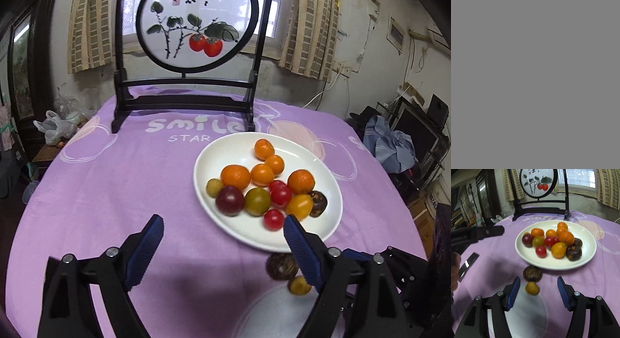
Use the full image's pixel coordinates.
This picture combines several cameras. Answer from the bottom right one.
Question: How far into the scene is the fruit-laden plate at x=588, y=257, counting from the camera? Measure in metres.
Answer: approx. 0.162 m

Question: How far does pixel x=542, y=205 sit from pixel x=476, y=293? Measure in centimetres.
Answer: approx. 118.0 cm

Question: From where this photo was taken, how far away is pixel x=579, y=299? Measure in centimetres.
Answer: approx. 6.0 cm

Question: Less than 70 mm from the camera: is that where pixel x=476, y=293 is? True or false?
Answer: false

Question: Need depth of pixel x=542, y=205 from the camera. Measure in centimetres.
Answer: approx. 98.8 cm

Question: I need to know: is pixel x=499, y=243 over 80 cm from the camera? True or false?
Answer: false

